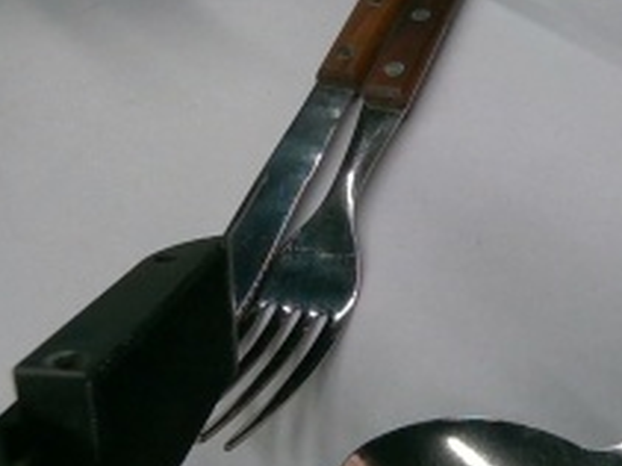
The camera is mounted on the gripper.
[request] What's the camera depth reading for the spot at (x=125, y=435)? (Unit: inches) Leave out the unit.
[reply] 2.7
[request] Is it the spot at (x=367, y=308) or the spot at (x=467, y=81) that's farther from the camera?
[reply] spot at (x=467, y=81)
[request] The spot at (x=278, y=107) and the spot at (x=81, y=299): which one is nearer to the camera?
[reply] spot at (x=81, y=299)
